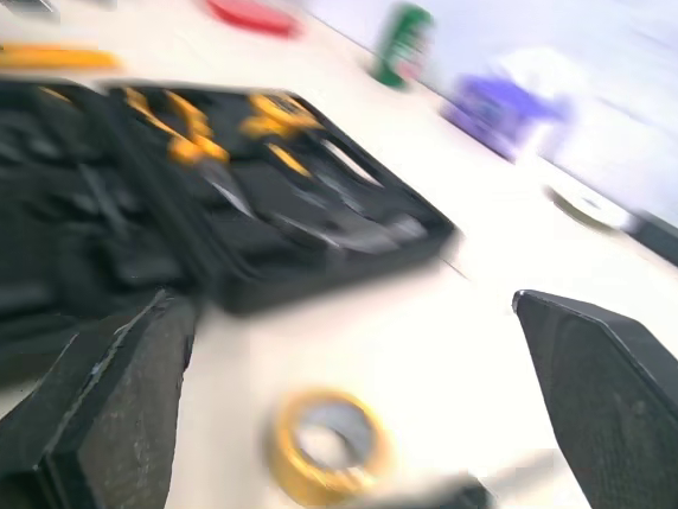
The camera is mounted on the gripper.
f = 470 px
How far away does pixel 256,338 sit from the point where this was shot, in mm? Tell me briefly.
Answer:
Pixel 256,338 sits 237 millimetres from the camera.
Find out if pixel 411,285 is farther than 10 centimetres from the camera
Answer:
Yes.
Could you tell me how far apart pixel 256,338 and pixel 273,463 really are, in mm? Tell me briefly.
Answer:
The 3D distance between pixel 256,338 and pixel 273,463 comes to 68 millimetres.
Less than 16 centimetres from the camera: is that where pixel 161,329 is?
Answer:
Yes.
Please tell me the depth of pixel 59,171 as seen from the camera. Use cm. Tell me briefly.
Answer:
Measured from the camera, pixel 59,171 is 25.8 centimetres away.
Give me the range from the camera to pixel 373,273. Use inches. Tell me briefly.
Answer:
The depth of pixel 373,273 is 12.0 inches.
